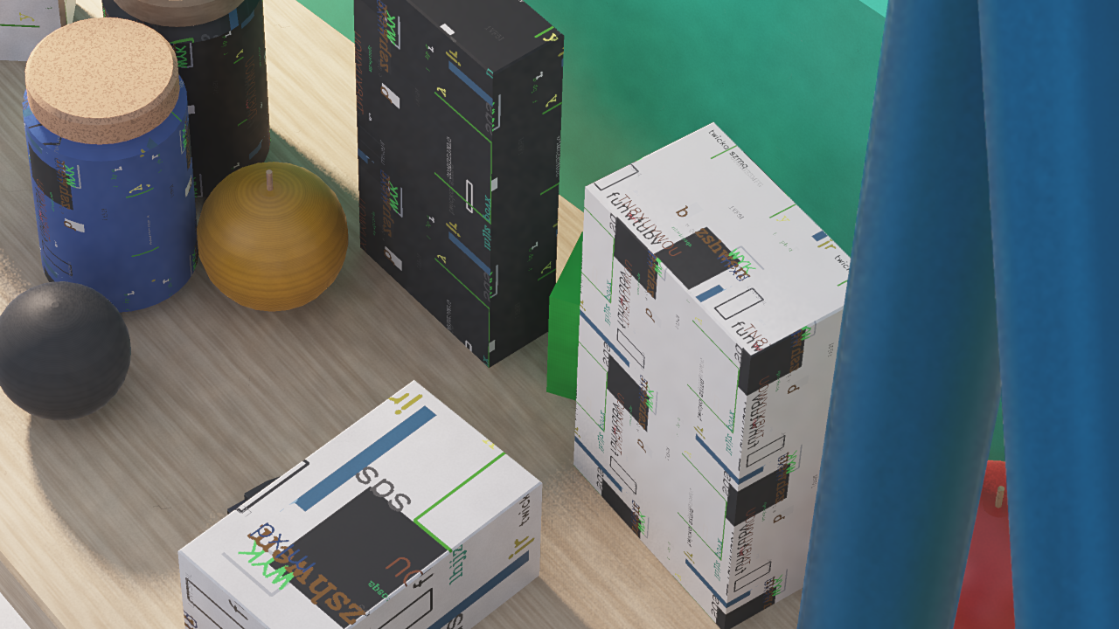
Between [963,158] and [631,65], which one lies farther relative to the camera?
[631,65]

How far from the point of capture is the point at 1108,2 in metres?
0.749

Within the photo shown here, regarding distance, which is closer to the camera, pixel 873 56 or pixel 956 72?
pixel 956 72

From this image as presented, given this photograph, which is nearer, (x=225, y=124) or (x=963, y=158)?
(x=963, y=158)

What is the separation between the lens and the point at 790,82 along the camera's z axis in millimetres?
1395

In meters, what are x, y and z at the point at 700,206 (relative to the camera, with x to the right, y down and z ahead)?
(0.052, -0.040, 1.336)

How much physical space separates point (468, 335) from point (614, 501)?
4.09 inches

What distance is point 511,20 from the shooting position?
54.73 inches

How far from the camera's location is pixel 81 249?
1482 millimetres

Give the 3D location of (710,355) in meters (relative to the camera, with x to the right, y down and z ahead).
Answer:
(0.055, 0.015, 1.315)

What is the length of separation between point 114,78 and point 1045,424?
74.6 cm

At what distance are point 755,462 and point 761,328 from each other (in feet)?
0.216

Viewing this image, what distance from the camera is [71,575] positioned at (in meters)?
1.425

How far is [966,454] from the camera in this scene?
97.9 centimetres

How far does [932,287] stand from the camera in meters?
0.917

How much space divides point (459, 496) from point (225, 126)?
234mm

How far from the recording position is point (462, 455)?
1392 millimetres
